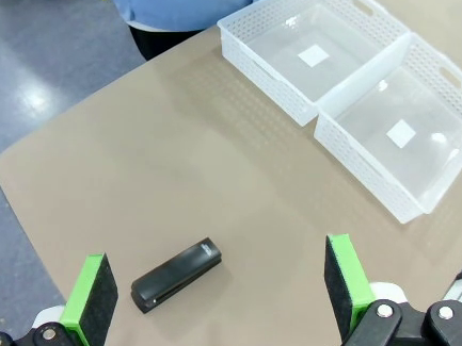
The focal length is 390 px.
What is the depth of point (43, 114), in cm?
173.0
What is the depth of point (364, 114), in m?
0.594
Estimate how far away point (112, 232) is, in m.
0.505
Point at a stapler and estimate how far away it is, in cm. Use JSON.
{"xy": [175, 275], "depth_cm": 43.3}
